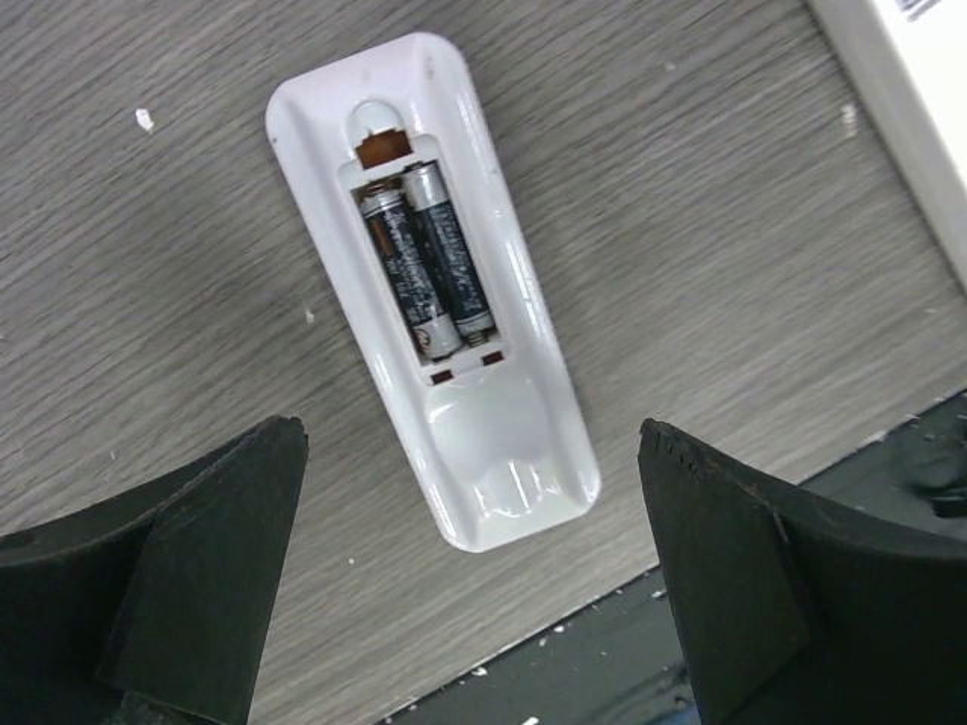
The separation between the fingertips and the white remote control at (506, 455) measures 1.9 cm.
